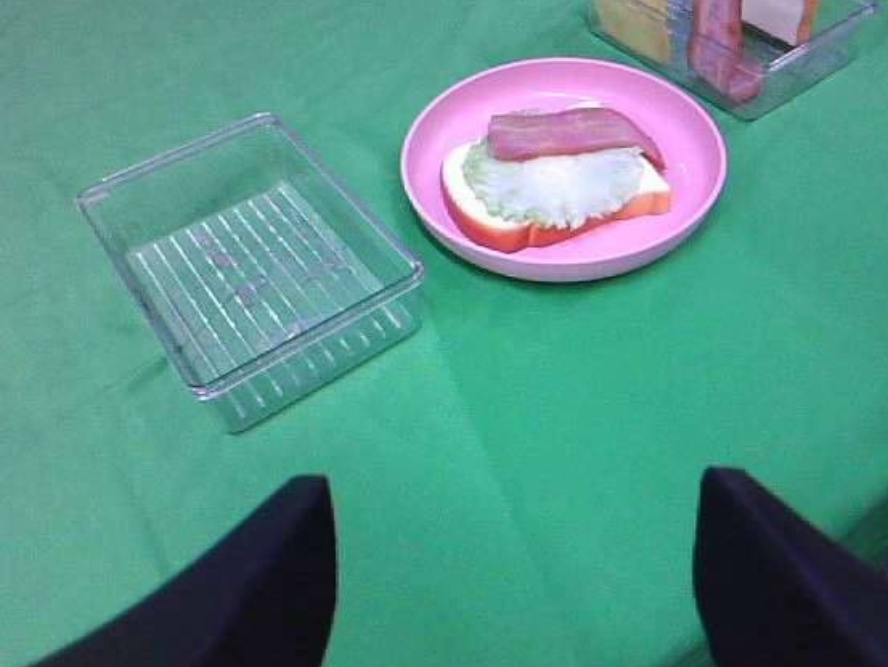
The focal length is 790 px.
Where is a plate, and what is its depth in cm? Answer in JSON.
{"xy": [548, 84], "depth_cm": 58.6}
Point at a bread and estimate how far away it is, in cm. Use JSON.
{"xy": [490, 232], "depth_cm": 48.9}
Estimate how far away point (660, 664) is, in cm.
34.0
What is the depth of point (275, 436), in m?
0.420
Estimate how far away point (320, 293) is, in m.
0.485
